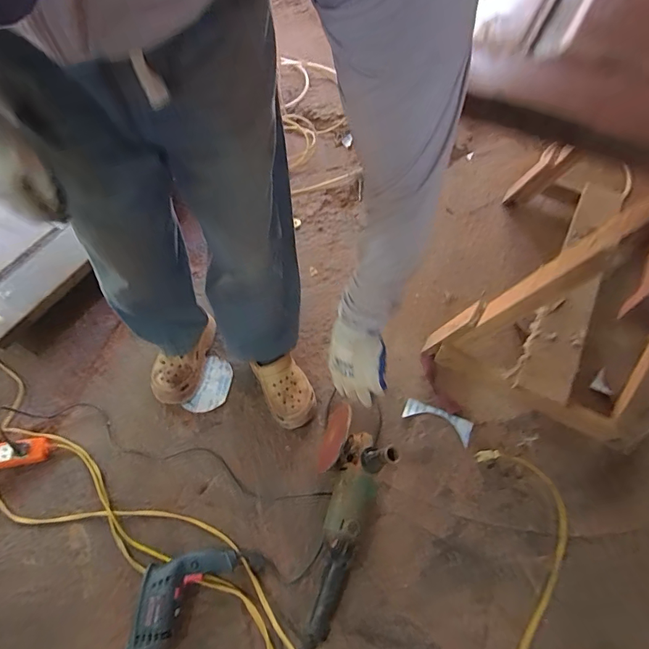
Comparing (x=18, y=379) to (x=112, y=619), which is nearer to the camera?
(x=112, y=619)

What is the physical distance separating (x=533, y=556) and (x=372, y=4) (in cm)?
98.6

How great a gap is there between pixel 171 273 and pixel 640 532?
112.2cm

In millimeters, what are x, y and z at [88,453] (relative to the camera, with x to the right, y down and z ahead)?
(-566, 310, 959)

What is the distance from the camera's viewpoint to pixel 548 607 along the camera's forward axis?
0.792 meters

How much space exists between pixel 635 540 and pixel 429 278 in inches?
30.67

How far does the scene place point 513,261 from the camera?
120.4 cm

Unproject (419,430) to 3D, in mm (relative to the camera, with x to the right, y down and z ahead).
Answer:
(228, 256, 962)

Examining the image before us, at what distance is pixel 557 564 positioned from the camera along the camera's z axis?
32.30 inches

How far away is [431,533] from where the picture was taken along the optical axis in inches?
33.72

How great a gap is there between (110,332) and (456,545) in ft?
3.398

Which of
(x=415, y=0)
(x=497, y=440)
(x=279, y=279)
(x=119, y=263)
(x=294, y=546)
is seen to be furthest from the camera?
(x=497, y=440)

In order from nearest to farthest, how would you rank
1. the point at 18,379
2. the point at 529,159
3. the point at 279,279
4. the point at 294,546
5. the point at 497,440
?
1. the point at 279,279
2. the point at 294,546
3. the point at 497,440
4. the point at 18,379
5. the point at 529,159

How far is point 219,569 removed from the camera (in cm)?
78.7

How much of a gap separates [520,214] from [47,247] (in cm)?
144.0

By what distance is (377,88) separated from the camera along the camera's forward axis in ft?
0.844

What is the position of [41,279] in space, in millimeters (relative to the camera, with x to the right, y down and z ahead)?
(-781, -125, 1104)

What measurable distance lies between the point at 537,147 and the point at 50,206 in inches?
58.09

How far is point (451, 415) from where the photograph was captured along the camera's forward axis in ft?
3.222

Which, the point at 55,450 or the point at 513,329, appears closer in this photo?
the point at 55,450

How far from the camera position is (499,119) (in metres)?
0.454

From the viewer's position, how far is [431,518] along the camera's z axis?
0.870 meters
